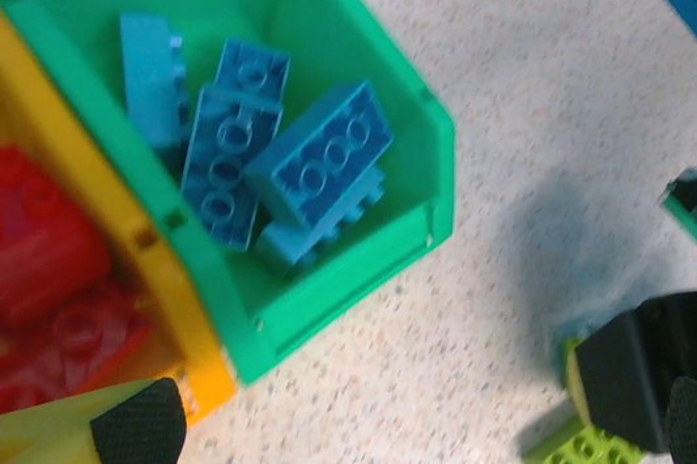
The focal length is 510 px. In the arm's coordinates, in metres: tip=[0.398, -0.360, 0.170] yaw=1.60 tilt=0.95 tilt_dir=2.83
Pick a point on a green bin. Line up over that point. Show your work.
Green bin: at (379, 80)
Spot straight below the gripper: (279, 424)
Error right in the image ~ 0.015 m
Error up in the image ~ 0.139 m
Image right, in the arm's axes = (cos(yaw), sin(yaw)) = (cos(1.60), sin(1.60)) = (-0.029, 1.000)
Image up, in the arm's axes = (-sin(yaw), cos(yaw)) = (-1.000, -0.029)
Move = error right * image right + error up * image up = 0.015 * (-0.029, 1.000) + 0.139 * (-1.000, -0.029) = (-0.139, 0.011) m
Goal = tip + move = (0.398, -0.360) + (-0.139, 0.011) = (0.259, -0.349) m
Distance to move = sqrt((-0.139)**2 + 0.011**2) = 0.139 m
Lined up to begin with (within 0.02 m)? 0.139 >= 0.02, so no
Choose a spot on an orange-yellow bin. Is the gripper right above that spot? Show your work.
Orange-yellow bin: at (177, 302)
Spot straight below the gripper: (279, 424)
Error right in the image ~ -0.047 m
Error up in the image ~ 0.033 m
Image right, in the arm's axes = (cos(yaw), sin(yaw)) = (cos(1.60), sin(1.60)) = (-0.029, 1.000)
Image up, in the arm's axes = (-sin(yaw), cos(yaw)) = (-1.000, -0.029)
Move = error right * image right + error up * image up = -0.047 * (-0.029, 1.000) + 0.033 * (-1.000, -0.029) = (-0.032, -0.048) m
Goal = tip + move = (0.398, -0.360) + (-0.032, -0.048) = (0.366, -0.408) m
Distance to move = sqrt((-0.032)**2 + (-0.048)**2) = 0.058 m
Lined up (within 0.02 m)? 0.058 >= 0.02, so no
